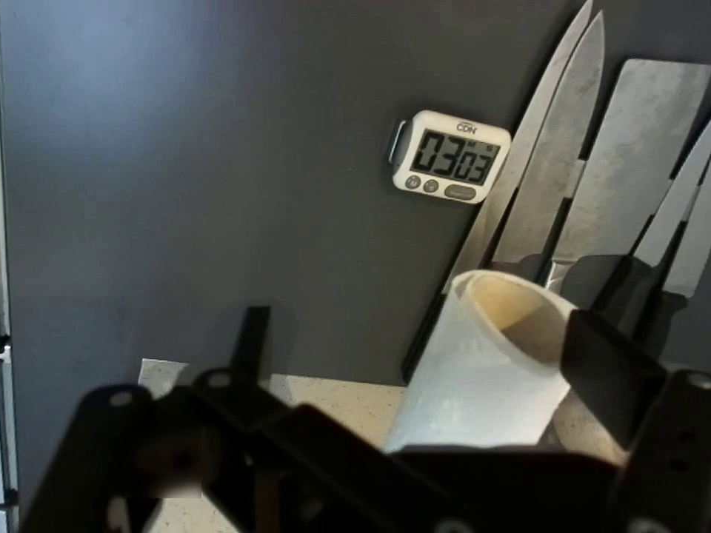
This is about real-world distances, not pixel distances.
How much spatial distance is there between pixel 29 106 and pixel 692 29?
0.48 meters

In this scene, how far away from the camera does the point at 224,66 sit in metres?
0.38

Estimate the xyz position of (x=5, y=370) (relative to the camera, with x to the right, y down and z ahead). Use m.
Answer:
(-0.335, 0.100, 0.496)

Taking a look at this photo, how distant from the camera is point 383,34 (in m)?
0.38

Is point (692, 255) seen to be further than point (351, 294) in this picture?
Yes

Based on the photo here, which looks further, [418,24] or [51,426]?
[51,426]

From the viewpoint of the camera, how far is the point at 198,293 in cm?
47.2

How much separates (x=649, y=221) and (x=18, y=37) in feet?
1.71

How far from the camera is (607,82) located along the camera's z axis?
0.43 m

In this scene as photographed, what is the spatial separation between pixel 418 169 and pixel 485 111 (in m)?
0.07

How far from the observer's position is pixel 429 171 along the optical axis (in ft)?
1.37

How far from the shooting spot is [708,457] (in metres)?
0.09

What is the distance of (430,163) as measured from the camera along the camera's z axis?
1.364ft

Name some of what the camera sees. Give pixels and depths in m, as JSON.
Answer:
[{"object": "small white timer", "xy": [451, 157], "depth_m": 0.417}, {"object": "dark panel", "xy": [205, 186], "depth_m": 0.420}]

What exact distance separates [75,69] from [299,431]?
0.36m

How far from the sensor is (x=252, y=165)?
0.42 m

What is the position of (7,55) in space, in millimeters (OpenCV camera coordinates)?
(-233, -142, 348)

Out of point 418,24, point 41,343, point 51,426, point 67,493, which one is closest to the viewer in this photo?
point 67,493
